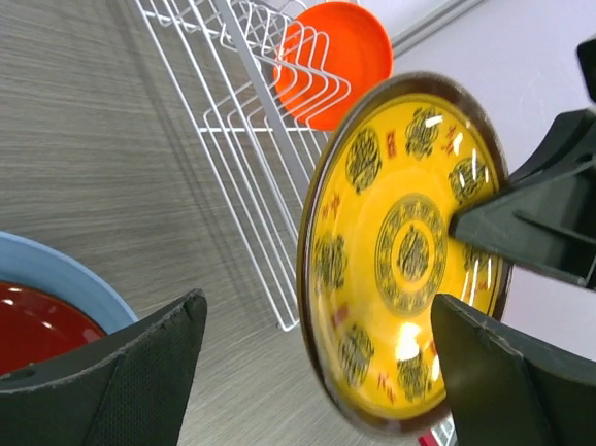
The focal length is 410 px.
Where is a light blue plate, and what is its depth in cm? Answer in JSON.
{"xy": [33, 265], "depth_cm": 21.5}
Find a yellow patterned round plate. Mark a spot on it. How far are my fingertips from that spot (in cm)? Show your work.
Where the fingertips would meet: pixel (321, 299), depth: about 14.9 cm
Yellow patterned round plate: pixel (414, 155), depth: about 17.4 cm
Ahead = object depth - fingertip depth = 17.4 - 14.9 = 2.5 cm
Right of the fingertips: about 3.9 cm
Down from the fingertips: about -5.9 cm
Distance = sqrt(ahead^2 + right^2 + down^2) = sqrt(2.5^2 + 3.9^2 + (-5.9)^2) = 7.5 cm
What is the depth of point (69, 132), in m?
0.281
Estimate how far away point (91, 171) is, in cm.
28.4
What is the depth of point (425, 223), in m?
0.187
